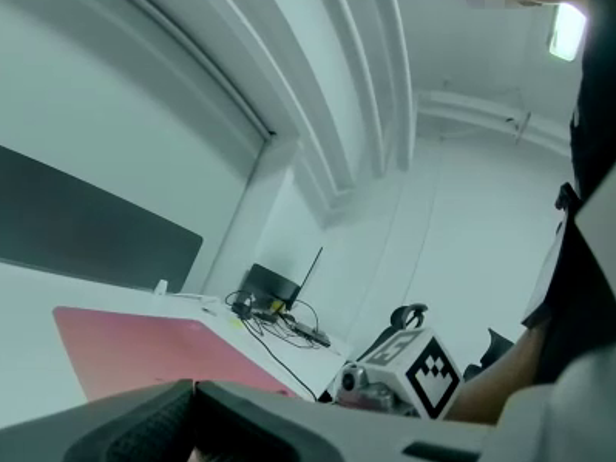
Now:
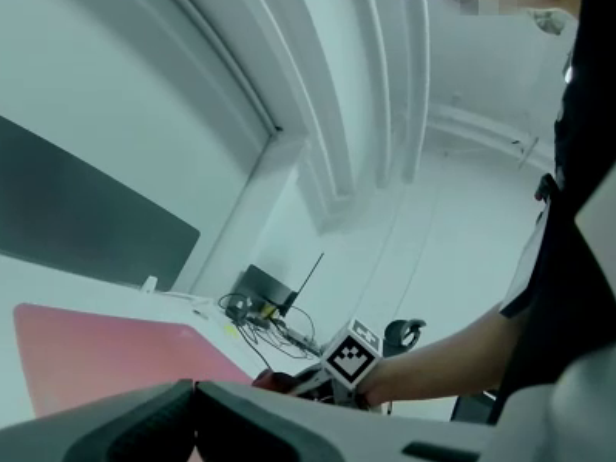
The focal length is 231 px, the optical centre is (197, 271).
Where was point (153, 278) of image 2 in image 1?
[164, 282]
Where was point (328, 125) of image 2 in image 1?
[319, 125]
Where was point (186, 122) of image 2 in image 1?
[183, 139]
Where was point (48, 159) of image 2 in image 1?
[69, 189]
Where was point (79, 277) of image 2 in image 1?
[101, 285]
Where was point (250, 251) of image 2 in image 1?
[254, 250]
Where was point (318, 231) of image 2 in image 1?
[321, 225]
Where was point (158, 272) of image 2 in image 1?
[168, 276]
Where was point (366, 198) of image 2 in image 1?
[366, 190]
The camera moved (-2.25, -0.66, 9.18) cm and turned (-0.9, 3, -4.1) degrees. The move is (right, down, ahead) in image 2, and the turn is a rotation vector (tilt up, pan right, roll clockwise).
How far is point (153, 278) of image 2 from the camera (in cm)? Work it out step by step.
Same point in image 1: (164, 282)
Lens distortion: small
Without the rotation = (164, 282) rotated by (0.9, -3, 4.1) degrees = (151, 276)
Parallax in x = 151 - 153 = -2 px, too small to triangulate
Depth by eye ~ 71.5 cm
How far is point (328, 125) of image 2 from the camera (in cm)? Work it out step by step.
Same point in image 1: (319, 125)
Lens distortion: too large to triangulate
Depth by eye ~ 122.2 cm
